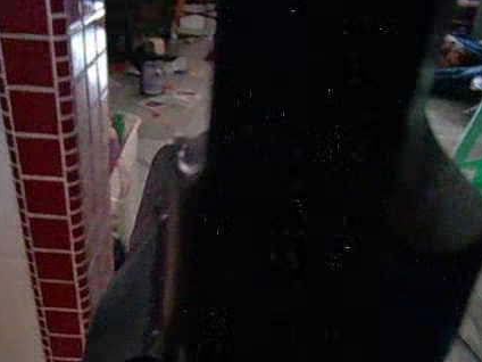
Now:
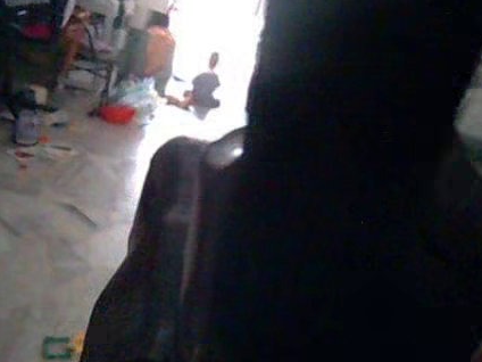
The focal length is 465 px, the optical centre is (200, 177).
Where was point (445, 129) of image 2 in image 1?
on the gripper
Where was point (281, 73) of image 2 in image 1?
moved
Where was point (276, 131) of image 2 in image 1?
on the gripper
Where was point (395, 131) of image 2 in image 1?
on the gripper
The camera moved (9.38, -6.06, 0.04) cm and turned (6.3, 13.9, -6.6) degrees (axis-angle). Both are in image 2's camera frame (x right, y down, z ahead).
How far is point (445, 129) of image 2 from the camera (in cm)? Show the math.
In image 1: it moves with the camera, so can't triangulate
Depth by eye: about 5.6 cm
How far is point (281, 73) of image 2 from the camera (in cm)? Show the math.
In image 1: it moved, so can't triangulate
Depth by eye: about 5.8 cm
